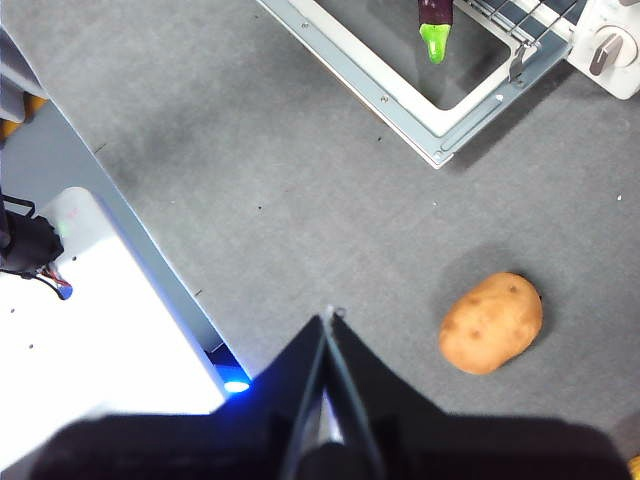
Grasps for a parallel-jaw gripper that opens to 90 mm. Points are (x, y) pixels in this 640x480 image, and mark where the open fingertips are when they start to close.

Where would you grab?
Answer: [[455, 285], [524, 365]]

